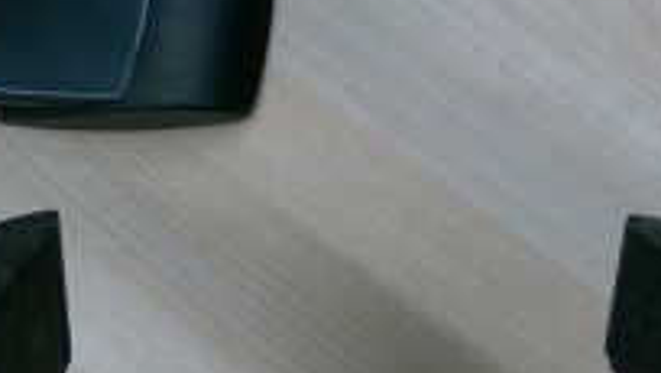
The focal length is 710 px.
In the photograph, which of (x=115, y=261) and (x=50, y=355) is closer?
(x=50, y=355)

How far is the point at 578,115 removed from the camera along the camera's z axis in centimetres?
15.5

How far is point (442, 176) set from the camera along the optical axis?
155mm

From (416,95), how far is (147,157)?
0.206 feet

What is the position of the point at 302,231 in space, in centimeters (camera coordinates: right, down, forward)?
(-0.6, 1.0, 15.5)

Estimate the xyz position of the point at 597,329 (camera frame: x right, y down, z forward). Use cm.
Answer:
(5.4, 2.9, 14.6)

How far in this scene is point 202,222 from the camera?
0.157m

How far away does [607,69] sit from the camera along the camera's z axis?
0.515ft

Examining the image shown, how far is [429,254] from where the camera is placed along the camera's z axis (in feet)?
0.498

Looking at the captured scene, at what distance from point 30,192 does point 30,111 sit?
2.0 centimetres

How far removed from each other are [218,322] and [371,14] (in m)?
0.078

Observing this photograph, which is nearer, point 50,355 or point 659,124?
point 50,355

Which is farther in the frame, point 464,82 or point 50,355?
point 464,82

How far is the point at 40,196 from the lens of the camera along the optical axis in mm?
161

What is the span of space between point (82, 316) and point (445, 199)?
0.085 meters

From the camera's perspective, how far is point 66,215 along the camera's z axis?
0.160 metres

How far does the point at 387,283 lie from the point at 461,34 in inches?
2.29

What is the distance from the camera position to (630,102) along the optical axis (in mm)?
155

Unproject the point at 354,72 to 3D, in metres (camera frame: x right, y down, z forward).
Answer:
(0.005, -0.026, 0.161)

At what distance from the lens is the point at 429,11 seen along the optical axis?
0.535 ft

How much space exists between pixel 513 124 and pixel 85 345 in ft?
0.348
